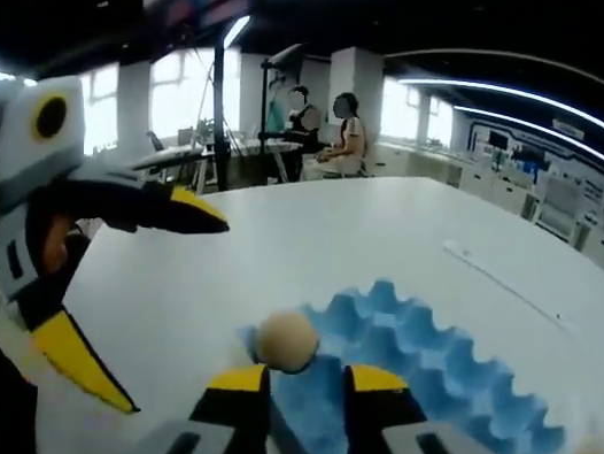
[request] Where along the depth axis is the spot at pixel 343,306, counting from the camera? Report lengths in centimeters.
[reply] 18.5
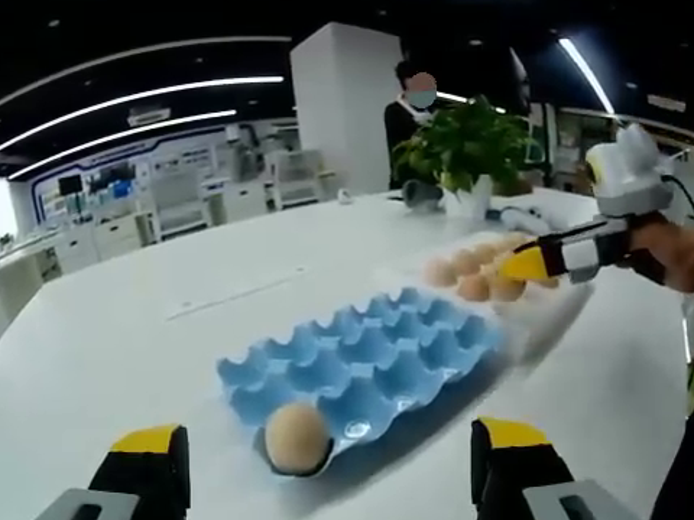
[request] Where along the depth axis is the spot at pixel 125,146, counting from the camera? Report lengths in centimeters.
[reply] 466.9
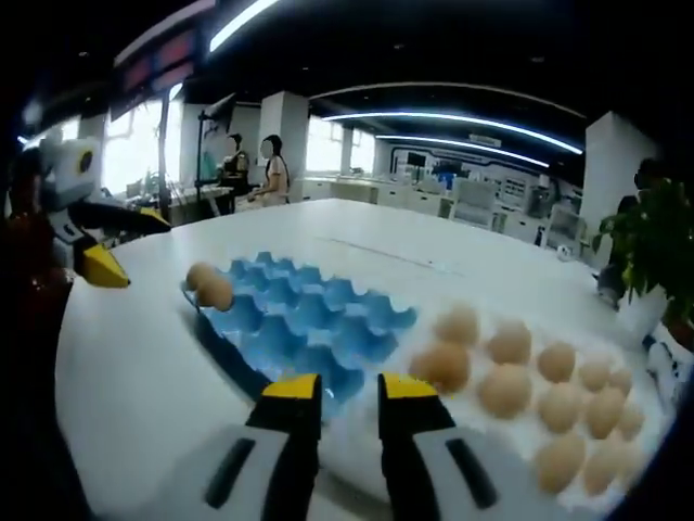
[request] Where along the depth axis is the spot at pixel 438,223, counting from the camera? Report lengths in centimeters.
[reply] 80.0
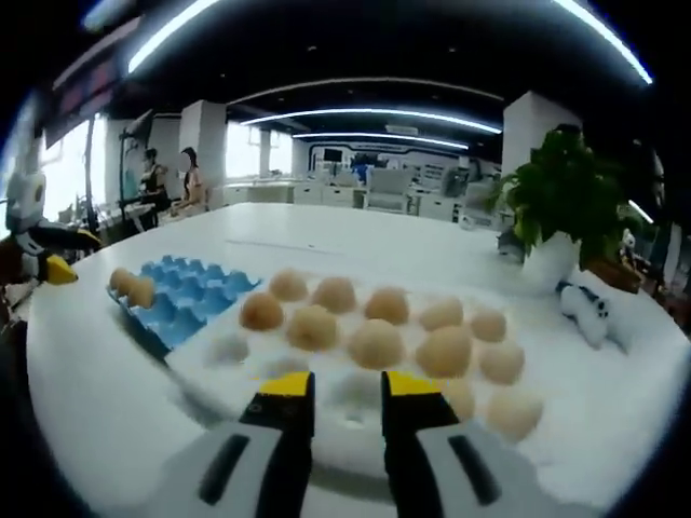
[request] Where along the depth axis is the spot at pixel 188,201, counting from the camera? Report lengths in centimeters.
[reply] 180.4
